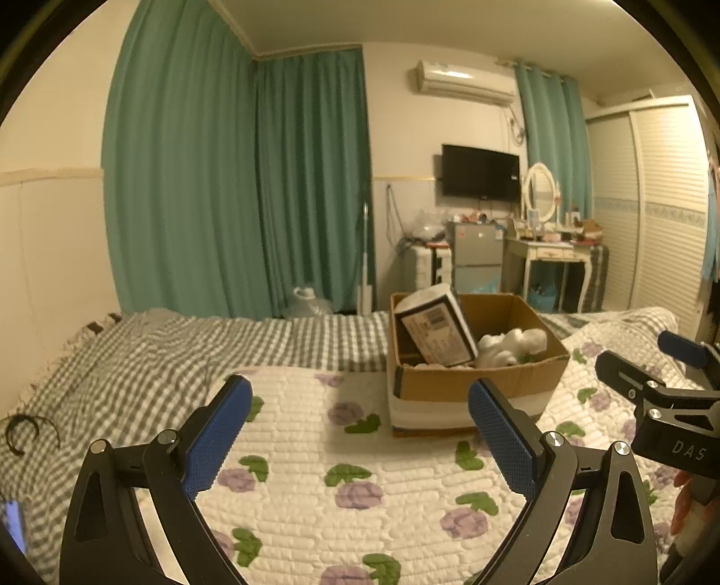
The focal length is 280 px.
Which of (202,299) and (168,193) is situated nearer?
(168,193)

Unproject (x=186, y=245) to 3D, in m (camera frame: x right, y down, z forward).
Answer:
(-0.801, -0.272, 1.110)

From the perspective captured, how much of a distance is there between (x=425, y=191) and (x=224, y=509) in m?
2.196

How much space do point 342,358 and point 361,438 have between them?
0.167m

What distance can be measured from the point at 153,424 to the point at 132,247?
0.817 meters

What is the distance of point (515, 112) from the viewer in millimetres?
1745

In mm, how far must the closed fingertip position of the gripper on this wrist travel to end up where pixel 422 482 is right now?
205

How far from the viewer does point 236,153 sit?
1.567 meters

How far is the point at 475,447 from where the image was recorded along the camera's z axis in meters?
0.275

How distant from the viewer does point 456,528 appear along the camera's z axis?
0.605ft

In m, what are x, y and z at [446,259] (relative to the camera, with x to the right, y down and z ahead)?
(0.582, -0.283, 1.750)

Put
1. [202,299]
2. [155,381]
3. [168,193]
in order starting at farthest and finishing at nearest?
1. [202,299]
2. [168,193]
3. [155,381]

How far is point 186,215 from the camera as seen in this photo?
109.4 centimetres

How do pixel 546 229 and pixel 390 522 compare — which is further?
pixel 546 229

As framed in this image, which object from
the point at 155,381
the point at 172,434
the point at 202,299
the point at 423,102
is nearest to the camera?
the point at 172,434

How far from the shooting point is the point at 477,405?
97 mm

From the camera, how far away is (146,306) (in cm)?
83.9

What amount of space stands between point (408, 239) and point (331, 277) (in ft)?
2.236

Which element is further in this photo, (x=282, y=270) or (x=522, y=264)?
(x=282, y=270)

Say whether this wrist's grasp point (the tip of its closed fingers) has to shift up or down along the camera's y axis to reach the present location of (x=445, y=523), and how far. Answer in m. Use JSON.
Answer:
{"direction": "down", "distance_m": 0.175}

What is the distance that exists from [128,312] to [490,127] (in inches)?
104.74

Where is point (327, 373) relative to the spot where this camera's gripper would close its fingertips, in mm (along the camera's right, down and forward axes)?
(-45, 72, 280)

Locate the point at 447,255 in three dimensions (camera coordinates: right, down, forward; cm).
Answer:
(58.6, -31.2, 174.0)

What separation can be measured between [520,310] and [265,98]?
2.399 metres

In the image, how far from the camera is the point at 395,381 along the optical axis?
0.873ft

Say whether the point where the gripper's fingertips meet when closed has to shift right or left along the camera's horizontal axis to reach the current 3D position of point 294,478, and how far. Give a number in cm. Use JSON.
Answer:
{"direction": "left", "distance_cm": 6.9}

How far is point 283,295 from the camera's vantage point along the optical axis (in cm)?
227.3
